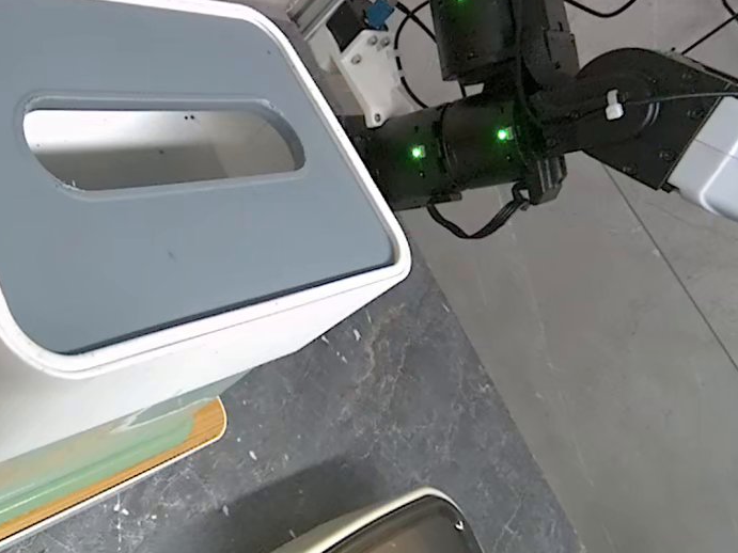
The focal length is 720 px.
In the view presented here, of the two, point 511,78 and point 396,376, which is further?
point 396,376

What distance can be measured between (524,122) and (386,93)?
0.100 meters

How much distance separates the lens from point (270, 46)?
0.293 m

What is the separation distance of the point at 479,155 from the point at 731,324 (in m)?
0.412

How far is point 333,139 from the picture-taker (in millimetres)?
291

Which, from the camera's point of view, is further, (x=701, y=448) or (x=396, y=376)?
(x=701, y=448)

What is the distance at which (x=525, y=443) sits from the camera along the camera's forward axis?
2.941 feet

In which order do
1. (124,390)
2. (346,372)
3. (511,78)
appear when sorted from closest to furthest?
(124,390)
(511,78)
(346,372)

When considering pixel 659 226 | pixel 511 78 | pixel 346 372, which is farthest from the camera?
pixel 659 226

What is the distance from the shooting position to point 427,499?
53.2 centimetres

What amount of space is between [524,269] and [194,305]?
2.357ft

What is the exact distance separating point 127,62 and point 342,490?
16.75 inches

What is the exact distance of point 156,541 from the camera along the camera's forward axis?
42.9 centimetres

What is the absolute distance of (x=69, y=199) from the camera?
6.86 inches

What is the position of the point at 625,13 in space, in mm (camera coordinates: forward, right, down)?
(804, 232, -241)

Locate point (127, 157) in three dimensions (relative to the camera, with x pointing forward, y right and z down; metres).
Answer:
(0.216, -0.076, -0.036)

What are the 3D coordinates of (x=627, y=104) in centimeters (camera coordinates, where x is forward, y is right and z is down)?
(43.4, 12.5, -8.5)

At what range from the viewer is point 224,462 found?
500 millimetres

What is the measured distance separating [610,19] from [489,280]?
27.5cm

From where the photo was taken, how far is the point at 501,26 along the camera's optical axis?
0.461 metres

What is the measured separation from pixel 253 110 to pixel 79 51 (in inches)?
2.94

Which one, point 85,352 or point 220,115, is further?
point 220,115

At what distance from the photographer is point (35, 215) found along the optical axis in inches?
6.43
